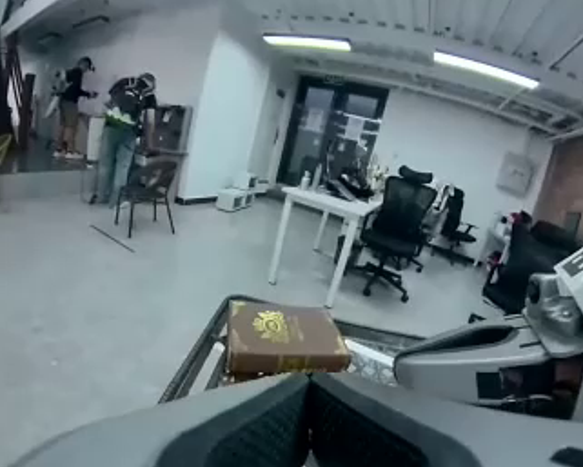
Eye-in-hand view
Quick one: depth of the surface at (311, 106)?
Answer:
roughly 5.08 meters
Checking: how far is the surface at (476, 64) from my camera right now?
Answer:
roughly 2.34 meters
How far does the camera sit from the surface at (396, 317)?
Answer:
roughly 2.06 meters
